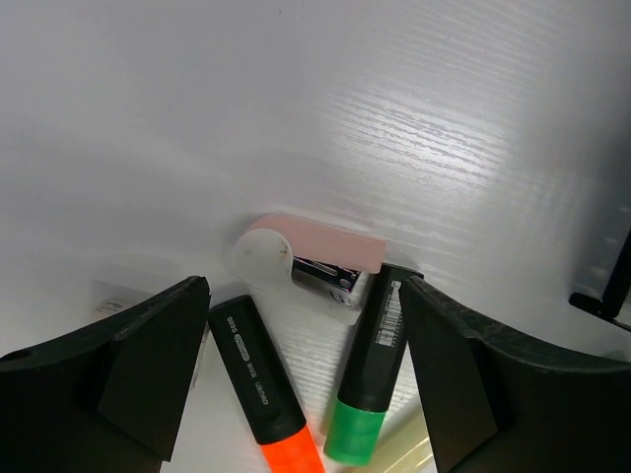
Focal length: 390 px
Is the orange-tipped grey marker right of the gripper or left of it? Compared with the jaws, the orange-tipped grey marker is off to the left.
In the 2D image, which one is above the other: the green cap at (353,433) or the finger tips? The finger tips appear above the green cap at (353,433) in the 2D image.
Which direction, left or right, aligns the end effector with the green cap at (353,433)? To bring the tool in line with the green cap at (353,433), nudge it right.
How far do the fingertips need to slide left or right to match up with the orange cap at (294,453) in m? Laterally, the orange cap at (294,453) lies away from the gripper tips by 0.006 m to the left.
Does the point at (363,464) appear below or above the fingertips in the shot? In the shot, the point at (363,464) is below the fingertips.
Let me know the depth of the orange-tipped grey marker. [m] The distance from the camera to the orange-tipped grey marker is 0.186 m.
